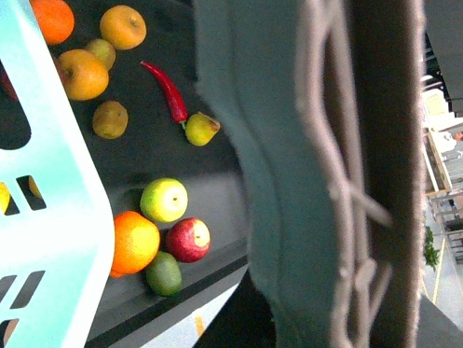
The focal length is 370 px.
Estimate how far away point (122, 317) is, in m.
0.564
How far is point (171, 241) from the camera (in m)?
0.648
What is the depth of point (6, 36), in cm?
19.3
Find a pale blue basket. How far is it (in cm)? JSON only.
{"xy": [62, 241], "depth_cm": 22.6}
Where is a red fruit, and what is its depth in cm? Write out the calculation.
Pixel: (188, 238)
Edge pixels: (173, 256), (205, 224)
Apparent size = √((205 − 173)² + (256 − 224)²) = 45 px
Physical size ≈ 7.7 cm
Distance from the camera = focal length × physical size / apparent size = 370 × 7.7 / 45 = 63.3 cm
